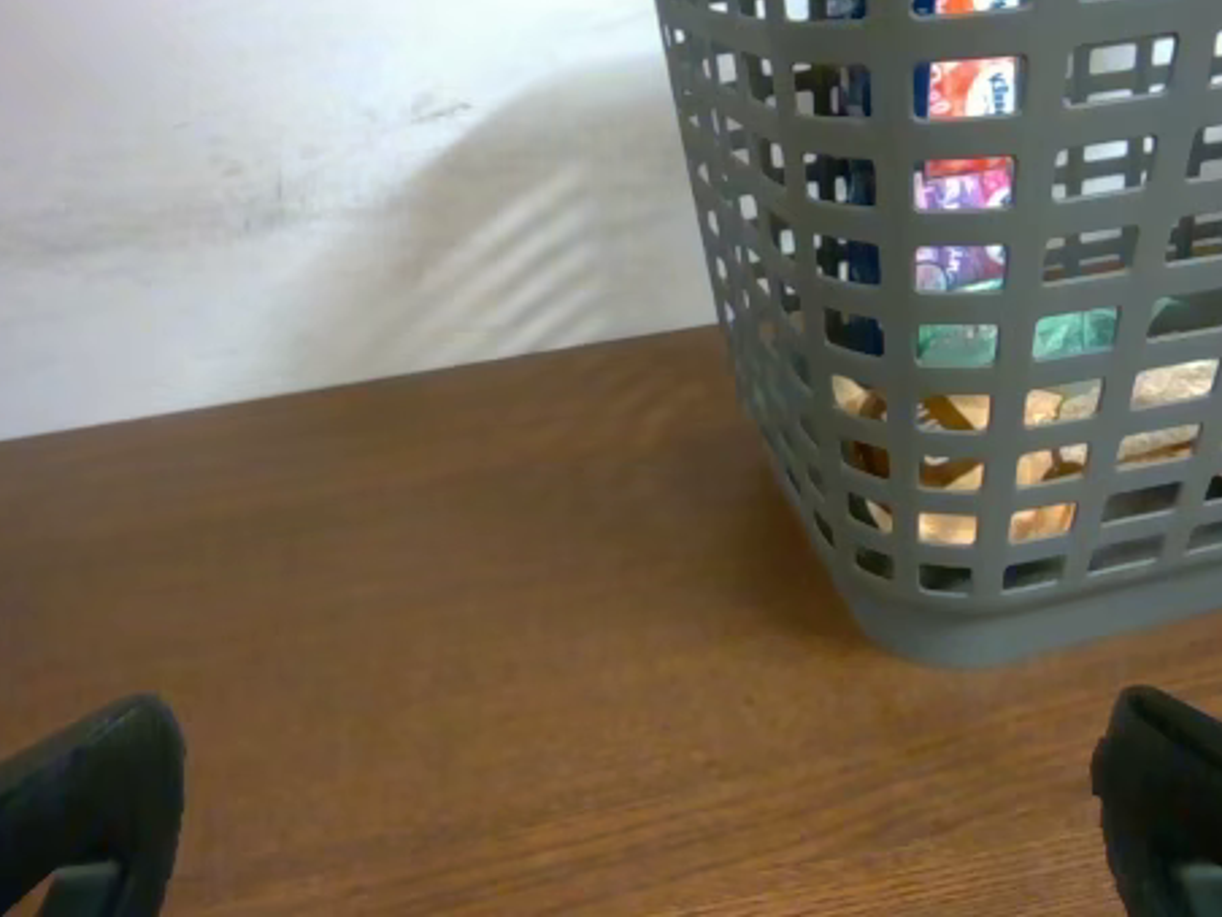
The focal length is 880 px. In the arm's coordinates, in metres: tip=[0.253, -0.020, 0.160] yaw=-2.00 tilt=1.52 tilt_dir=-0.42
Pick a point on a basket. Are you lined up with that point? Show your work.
Basket: pixel (1171, 120)
Spot straight below the gripper: below the picture
Gap right in the picture ≈ 0.120 m
Gap up in the picture ≈ 0.145 m
Picture right, in the arm's axes = (cos(yaw), sin(yaw)) = (cos(-2.00), sin(-2.00)) = (-0.416, -0.909)
Picture up, in the arm's axes = (-sin(yaw), cos(yaw)) = (0.909, -0.416)
Move = gap right × picture right + gap up × picture up = 0.120 × (-0.416, -0.909) + 0.145 × (0.909, -0.416) = (0.082, -0.169) m
Goal = tip + move = (0.253, -0.020) + (0.082, -0.169) = (0.335, -0.189) m
Length of the move = √(0.082² + (-0.169)²) = 0.188 m
Lined up (within 0.02 m)? 0.188 ≥ 0.02, so no
